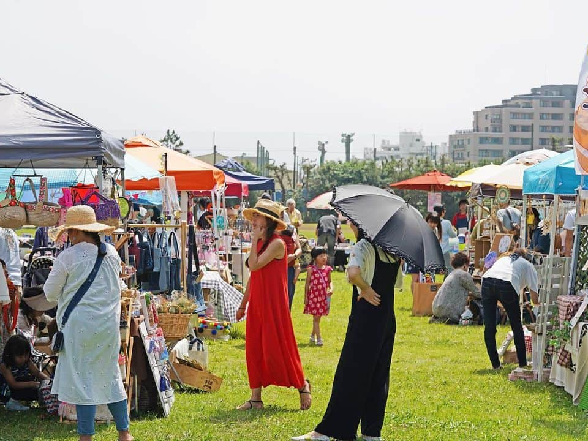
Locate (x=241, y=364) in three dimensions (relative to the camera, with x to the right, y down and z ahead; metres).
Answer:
(-0.61, 1.67, 9.65)

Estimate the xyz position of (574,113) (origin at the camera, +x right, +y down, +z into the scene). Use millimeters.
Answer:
(2565, -976, 7541)

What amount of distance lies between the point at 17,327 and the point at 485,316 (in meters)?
5.02

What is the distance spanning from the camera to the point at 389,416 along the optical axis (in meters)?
7.22

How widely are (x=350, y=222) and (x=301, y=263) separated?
13.4 meters

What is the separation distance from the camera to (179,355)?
314 inches

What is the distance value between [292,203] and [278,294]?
11.1 metres

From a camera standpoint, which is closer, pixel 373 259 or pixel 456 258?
pixel 373 259

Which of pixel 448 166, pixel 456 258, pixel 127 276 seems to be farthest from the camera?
pixel 448 166

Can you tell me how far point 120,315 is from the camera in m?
6.37

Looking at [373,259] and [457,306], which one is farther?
[457,306]

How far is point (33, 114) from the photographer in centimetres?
690

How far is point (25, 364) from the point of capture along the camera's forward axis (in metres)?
7.12

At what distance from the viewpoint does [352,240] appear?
34655 mm

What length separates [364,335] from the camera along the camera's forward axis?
19.3 feet

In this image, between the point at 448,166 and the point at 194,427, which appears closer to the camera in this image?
the point at 194,427

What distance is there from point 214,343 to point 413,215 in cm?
577

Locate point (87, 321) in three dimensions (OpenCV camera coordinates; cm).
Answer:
(-139, 68, 559)

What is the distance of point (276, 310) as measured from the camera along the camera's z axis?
23.6 feet

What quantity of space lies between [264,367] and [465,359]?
393 cm

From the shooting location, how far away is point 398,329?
12.8 metres

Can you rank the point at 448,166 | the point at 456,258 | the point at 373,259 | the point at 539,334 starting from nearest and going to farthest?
the point at 373,259 < the point at 539,334 < the point at 456,258 < the point at 448,166

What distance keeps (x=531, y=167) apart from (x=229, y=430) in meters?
4.67
